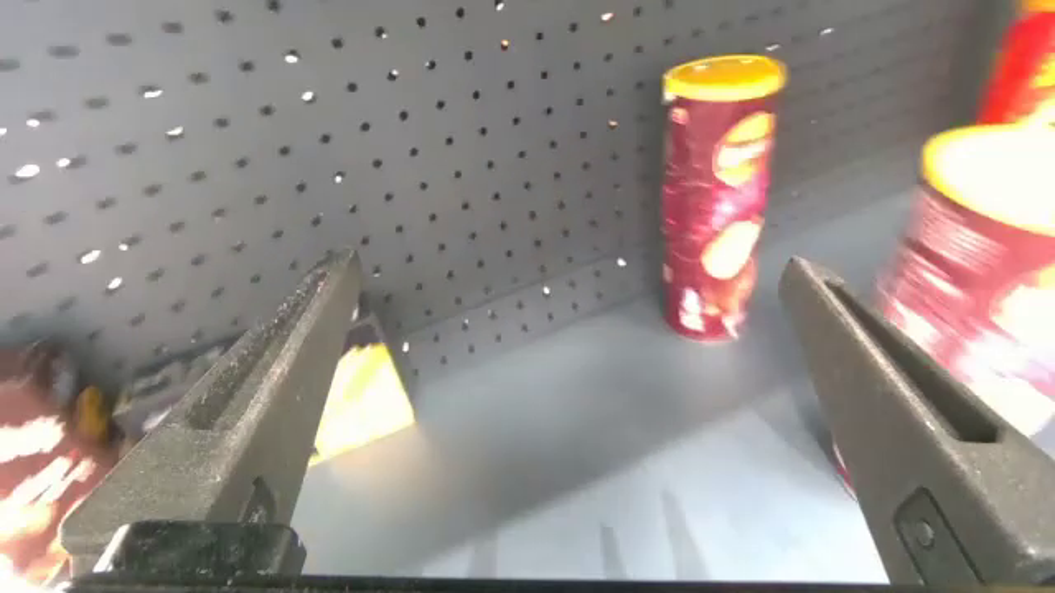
From this photo, how wide is the back can in millimeters? Number only. -> 77
What's the end-to-end length of the back can in millimeters? Number only. -> 211
